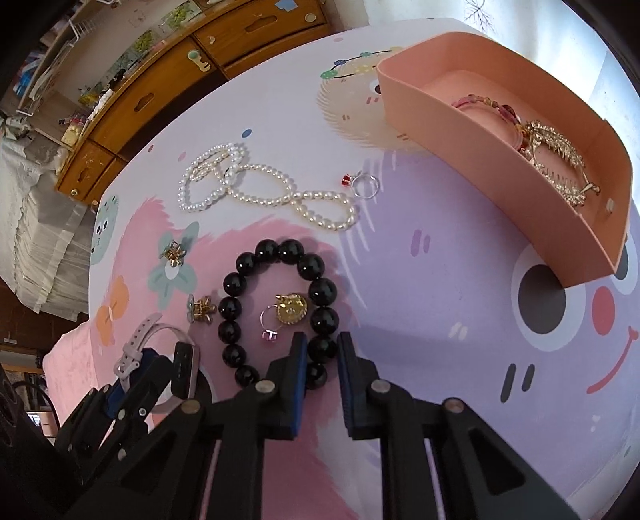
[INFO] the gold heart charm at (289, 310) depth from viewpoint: 14 centimetres
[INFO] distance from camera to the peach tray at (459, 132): 10 centimetres
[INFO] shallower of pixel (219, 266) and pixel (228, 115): Pixel (219, 266)
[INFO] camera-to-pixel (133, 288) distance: 20 centimetres
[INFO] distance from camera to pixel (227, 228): 17 centimetres
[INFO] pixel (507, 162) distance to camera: 8 centimetres
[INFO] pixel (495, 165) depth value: 9 centimetres
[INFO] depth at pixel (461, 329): 11 centimetres
